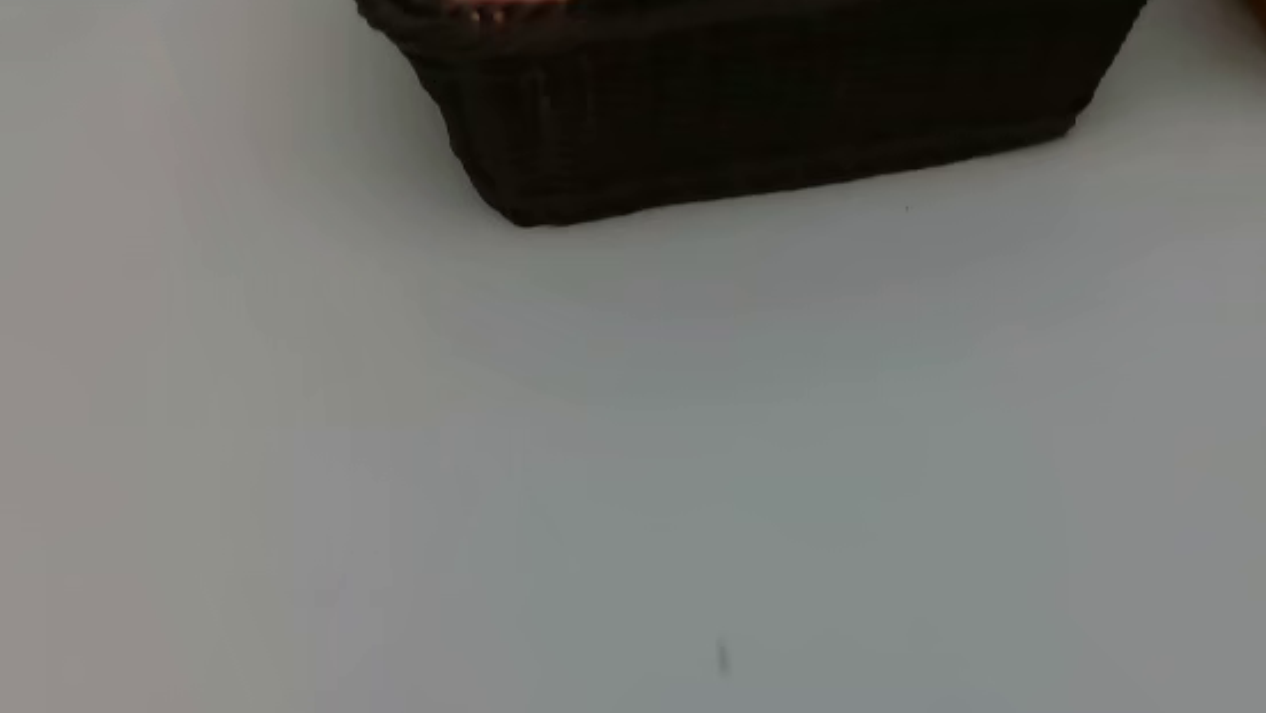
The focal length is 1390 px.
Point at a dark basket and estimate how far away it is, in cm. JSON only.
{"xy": [757, 90], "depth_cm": 47.4}
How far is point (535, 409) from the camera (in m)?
0.463
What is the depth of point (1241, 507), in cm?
45.3
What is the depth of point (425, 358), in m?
0.473
